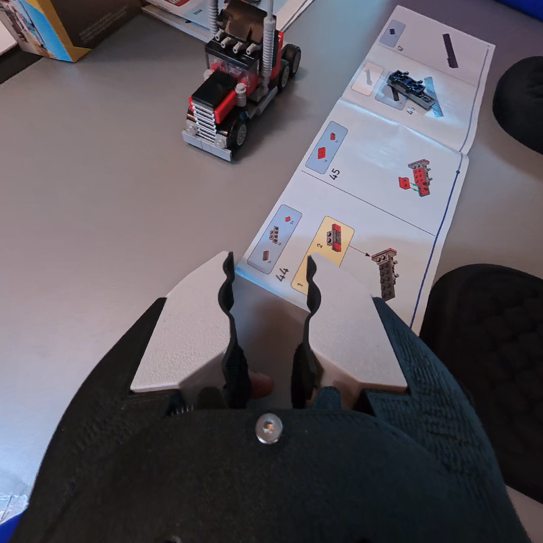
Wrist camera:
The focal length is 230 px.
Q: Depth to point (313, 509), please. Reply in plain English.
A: The distance from the camera to point (313, 509) is 4 centimetres.
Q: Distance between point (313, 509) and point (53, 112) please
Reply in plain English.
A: The actual distance between point (313, 509) and point (53, 112) is close to 28 centimetres.
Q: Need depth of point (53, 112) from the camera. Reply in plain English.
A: The distance from the camera to point (53, 112) is 18 centimetres.
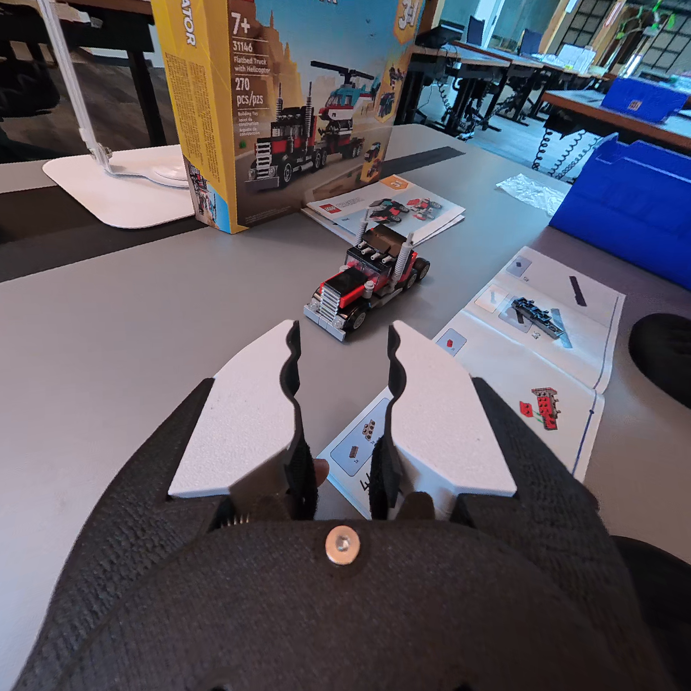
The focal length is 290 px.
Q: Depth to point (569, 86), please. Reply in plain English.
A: The distance from the camera to point (569, 86) is 461 centimetres.
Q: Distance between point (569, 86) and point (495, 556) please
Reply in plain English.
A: The actual distance between point (569, 86) and point (495, 556) is close to 712 centimetres.
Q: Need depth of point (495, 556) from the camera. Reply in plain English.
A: The distance from the camera to point (495, 556) is 5 centimetres.
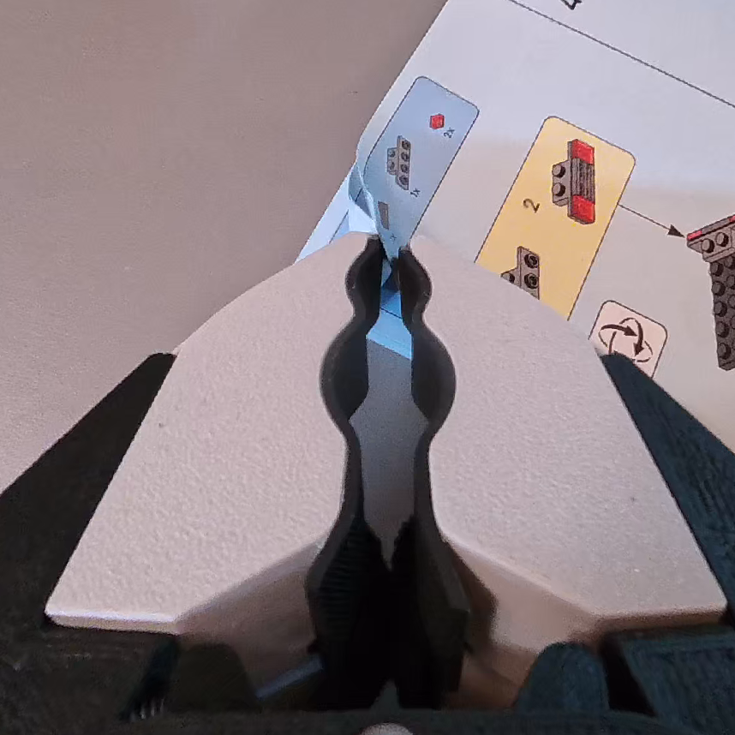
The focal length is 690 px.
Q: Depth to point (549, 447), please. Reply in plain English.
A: The distance from the camera to point (549, 447) is 8 centimetres.
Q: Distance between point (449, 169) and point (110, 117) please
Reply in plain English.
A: The actual distance between point (449, 169) and point (110, 117) is close to 8 centimetres.
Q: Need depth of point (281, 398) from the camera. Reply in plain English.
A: The distance from the camera to point (281, 398) is 9 centimetres.
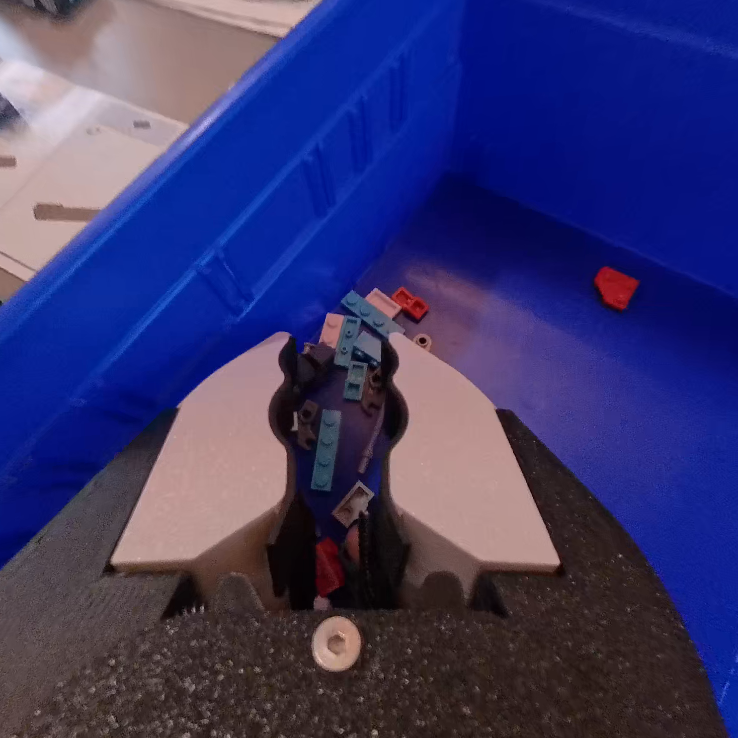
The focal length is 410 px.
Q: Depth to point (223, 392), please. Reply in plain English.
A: The distance from the camera to point (223, 392) is 10 centimetres.
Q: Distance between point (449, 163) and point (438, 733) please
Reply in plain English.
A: The actual distance between point (449, 163) and point (438, 733) is close to 21 centimetres.
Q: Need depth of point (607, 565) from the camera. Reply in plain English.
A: The distance from the camera to point (607, 565) is 7 centimetres.
